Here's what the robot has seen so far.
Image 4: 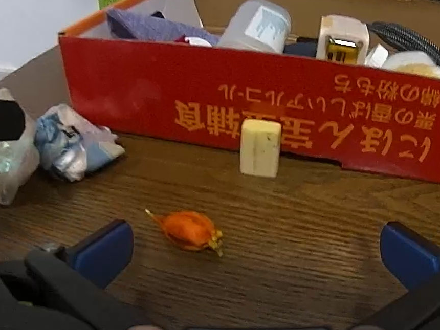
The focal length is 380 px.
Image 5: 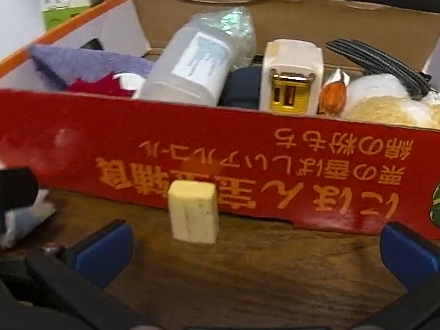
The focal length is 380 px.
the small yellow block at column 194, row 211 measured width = 0.9 inches
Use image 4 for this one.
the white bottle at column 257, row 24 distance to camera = 9.8 inches
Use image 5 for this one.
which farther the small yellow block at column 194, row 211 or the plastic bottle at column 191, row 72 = The plastic bottle
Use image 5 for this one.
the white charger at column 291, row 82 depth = 8.2 inches
